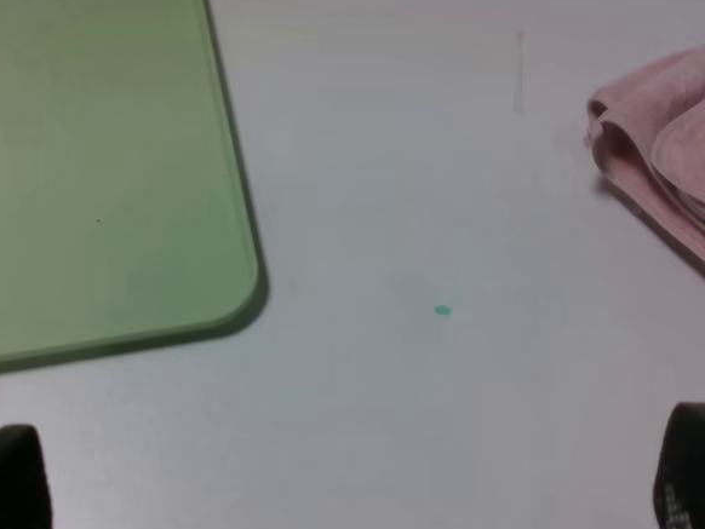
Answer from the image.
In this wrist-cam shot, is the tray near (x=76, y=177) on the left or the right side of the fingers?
Left.

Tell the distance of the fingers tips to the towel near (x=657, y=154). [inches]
14.4 inches.

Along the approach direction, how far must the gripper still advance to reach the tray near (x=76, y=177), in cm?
33.7 centimeters.

